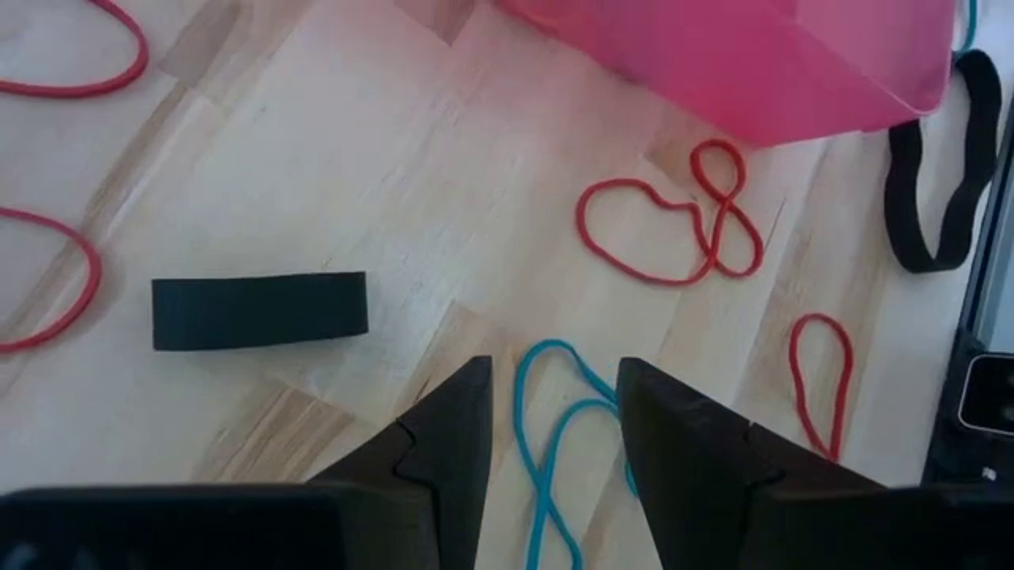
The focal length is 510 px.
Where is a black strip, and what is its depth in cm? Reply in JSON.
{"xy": [259, 311], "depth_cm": 13.8}
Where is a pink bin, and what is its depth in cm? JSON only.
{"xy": [794, 70], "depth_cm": 17.7}
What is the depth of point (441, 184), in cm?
17.9
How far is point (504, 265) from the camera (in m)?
0.186
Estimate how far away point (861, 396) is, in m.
0.259
